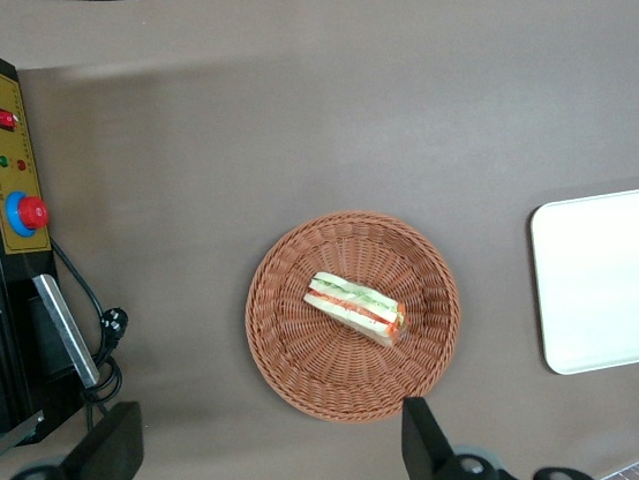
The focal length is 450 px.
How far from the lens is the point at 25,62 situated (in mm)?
637

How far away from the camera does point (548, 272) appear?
2.192ft

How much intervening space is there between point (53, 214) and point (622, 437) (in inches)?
36.49

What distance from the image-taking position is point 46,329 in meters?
0.557

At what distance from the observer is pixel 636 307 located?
67.5 cm

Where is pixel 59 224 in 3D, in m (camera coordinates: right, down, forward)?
(-0.370, -0.022, 0.643)

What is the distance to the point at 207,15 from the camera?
645mm

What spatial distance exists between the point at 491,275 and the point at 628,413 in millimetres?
317

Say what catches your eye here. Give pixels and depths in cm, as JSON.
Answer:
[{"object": "basket", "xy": [292, 355], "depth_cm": 64.6}, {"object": "sandwich", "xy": [355, 306], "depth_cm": 56.6}]

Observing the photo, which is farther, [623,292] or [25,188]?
[623,292]

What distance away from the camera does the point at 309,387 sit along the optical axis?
631mm

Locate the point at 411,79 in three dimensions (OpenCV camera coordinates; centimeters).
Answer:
(13.4, -23.4, 65.6)

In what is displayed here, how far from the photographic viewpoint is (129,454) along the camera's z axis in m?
0.136

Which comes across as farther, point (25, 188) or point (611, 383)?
point (611, 383)

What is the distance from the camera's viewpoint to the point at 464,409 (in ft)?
2.204

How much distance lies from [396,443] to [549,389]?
0.253 m

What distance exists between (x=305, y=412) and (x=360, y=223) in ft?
0.972
